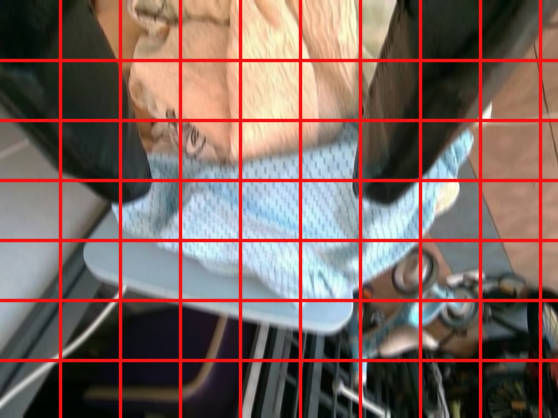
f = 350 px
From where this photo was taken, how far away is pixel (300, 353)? ~1261 millimetres
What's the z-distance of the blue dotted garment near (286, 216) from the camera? ~275 millimetres
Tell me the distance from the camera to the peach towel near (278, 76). ~223 millimetres
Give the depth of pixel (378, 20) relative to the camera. ~200 millimetres
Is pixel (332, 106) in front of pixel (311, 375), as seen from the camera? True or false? true
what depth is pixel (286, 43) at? ~211 millimetres
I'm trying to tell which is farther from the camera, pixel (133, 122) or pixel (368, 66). pixel (368, 66)
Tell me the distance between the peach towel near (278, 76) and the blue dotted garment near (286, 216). ~104 millimetres
